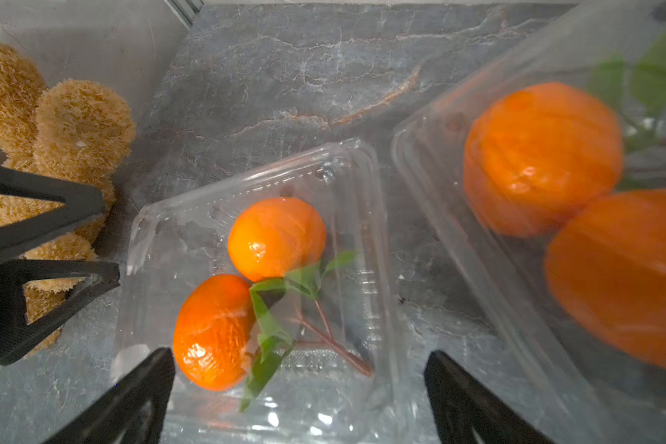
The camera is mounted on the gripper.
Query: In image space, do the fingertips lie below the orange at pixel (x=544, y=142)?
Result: Yes.
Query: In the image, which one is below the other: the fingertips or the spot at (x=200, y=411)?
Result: The spot at (x=200, y=411).
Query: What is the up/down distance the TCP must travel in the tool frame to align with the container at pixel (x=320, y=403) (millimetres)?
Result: 81 millimeters down.
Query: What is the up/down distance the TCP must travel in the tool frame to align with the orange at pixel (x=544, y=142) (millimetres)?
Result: 68 millimeters up.
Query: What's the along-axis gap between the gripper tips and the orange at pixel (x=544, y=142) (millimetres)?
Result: 34 millimeters.
